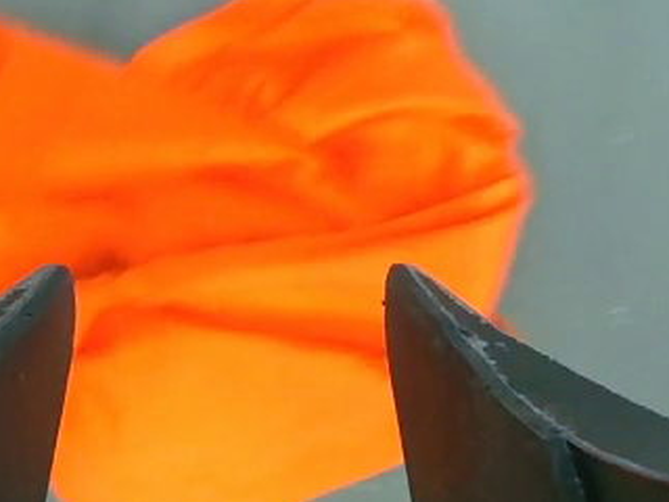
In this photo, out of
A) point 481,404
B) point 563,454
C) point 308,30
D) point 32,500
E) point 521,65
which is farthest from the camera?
point 521,65

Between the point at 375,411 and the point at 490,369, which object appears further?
the point at 375,411

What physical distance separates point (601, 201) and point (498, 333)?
32.0 centimetres

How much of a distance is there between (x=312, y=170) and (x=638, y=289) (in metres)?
0.17

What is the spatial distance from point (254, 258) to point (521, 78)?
0.17m

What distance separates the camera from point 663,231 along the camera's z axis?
41.7 cm

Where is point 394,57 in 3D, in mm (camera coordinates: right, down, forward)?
(27, -88, 371)

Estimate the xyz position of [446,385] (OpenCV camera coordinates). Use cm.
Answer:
(1.4, 1.7, 11.0)

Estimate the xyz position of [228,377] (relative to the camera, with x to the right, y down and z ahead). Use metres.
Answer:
(-0.043, 0.050, 0.334)

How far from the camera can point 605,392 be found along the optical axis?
0.10m

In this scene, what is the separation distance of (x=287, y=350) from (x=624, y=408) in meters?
0.25

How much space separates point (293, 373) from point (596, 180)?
18.5cm

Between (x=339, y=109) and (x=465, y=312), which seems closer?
(x=465, y=312)

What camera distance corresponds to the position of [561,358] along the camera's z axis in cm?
40.4

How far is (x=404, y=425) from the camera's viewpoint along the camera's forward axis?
137mm

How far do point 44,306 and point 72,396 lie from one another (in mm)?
222

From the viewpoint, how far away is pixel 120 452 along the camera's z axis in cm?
34.2

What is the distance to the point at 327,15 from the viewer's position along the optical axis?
0.39 metres

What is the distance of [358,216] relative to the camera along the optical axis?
348 millimetres

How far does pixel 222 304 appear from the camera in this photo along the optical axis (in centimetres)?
32.3

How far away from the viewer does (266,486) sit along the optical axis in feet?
1.15

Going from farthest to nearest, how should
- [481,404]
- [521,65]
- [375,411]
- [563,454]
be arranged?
[521,65], [375,411], [481,404], [563,454]

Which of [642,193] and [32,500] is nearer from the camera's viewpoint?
[32,500]
